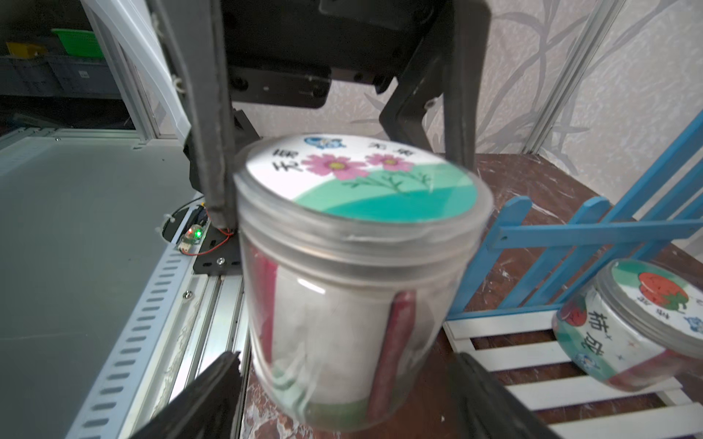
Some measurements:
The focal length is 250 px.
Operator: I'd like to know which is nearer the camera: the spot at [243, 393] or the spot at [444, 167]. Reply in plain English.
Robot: The nearer to the camera, of the spot at [243, 393] and the spot at [444, 167], is the spot at [444, 167].
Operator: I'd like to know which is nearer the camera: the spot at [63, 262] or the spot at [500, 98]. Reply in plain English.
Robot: The nearer to the camera, of the spot at [63, 262] and the spot at [500, 98], is the spot at [63, 262].
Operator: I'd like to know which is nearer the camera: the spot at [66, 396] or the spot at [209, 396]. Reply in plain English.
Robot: The nearer to the camera, of the spot at [66, 396] and the spot at [209, 396], is the spot at [209, 396].
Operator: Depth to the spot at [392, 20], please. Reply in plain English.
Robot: From the lens, the spot at [392, 20] is about 10.5 centimetres away.
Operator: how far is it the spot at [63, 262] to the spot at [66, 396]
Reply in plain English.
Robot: A straight line from the spot at [63, 262] to the spot at [66, 396] would be 17.9 centimetres long.
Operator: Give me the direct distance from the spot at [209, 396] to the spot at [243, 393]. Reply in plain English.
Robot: A straight line from the spot at [209, 396] to the spot at [243, 393] would be 19.6 centimetres long.
